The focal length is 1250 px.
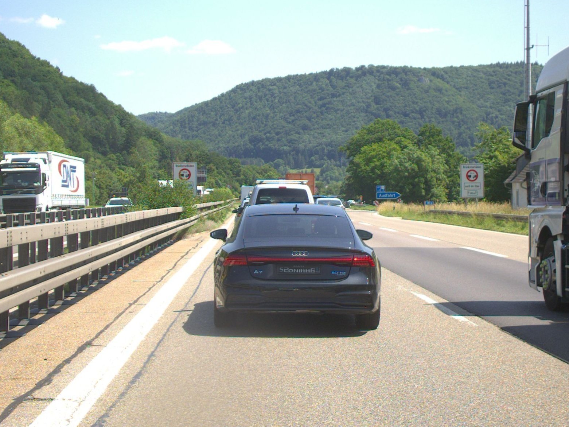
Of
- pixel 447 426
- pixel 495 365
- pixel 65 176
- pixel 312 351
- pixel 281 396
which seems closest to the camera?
pixel 447 426

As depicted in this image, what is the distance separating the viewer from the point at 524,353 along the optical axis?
1230 cm

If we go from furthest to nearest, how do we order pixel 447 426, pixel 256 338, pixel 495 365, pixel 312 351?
pixel 256 338, pixel 312 351, pixel 495 365, pixel 447 426

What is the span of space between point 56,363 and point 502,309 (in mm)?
7775

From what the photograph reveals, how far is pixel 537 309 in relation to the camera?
1699 centimetres

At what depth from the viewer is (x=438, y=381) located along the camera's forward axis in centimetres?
1042

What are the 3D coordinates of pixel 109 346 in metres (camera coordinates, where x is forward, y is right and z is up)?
(12.44, -1.75, -1.31)

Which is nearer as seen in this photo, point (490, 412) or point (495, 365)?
point (490, 412)

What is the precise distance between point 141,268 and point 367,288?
12.7 meters

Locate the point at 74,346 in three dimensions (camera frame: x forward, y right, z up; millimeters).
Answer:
(12443, -2096, -1315)

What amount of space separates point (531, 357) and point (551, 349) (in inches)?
29.8

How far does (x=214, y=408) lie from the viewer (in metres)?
8.92

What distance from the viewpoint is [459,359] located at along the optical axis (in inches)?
464

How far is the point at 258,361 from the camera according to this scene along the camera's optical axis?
450 inches

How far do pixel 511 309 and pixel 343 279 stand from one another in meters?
4.75

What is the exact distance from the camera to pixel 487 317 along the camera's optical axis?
15963 mm

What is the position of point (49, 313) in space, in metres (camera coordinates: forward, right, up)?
(15.76, -2.98, -1.26)

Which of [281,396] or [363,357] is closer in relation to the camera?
[281,396]

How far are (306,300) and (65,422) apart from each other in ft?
16.0

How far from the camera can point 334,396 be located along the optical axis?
30.9 ft

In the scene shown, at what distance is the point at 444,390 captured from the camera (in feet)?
32.4

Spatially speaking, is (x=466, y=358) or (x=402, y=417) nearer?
(x=402, y=417)

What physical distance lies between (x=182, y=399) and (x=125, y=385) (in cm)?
98
